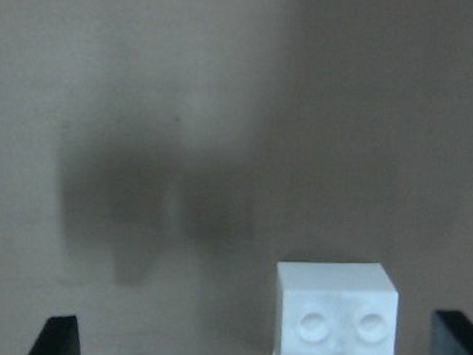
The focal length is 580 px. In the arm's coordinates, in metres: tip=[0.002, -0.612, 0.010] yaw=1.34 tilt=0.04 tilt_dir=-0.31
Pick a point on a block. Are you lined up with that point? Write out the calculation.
Block: at (336, 345)
Spot straight below the gripper: (246, 293)
Gap right in the picture ≈ 0.023 m
Gap up in the picture ≈ -0.006 m
Picture right, in the arm's axes = (cos(yaw), sin(yaw)) = (cos(1.34), sin(1.34)) = (0.229, 0.973)
Picture up, in the arm's axes = (-sin(yaw), cos(yaw)) = (-0.973, 0.229)
Move = gap right * picture right + gap up * picture up = 0.023 * (0.229, 0.973) + (-0.006) * (-0.973, 0.229) = (0.011, 0.021) m
Goal = tip + move = (0.002, -0.612) + (0.011, 0.021) = (0.013, -0.591) m
Length of the move = sqrt(0.011^2 + 0.021^2) = 0.024 m
Lined up (within 0.02 m)? 0.024 >= 0.02, so no
